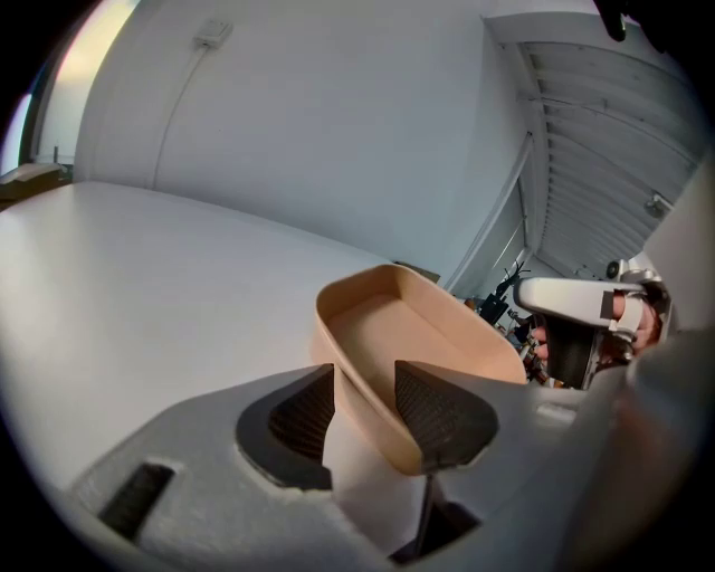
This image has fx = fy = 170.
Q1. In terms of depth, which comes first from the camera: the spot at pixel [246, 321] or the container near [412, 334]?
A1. spot at pixel [246, 321]

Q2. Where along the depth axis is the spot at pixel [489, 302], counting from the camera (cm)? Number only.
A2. 241.5

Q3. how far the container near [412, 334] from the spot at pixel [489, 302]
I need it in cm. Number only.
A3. 309.6

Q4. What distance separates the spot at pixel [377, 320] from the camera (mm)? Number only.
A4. 171

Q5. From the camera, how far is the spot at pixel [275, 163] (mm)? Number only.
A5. 419

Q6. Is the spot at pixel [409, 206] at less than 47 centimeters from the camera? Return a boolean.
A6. false

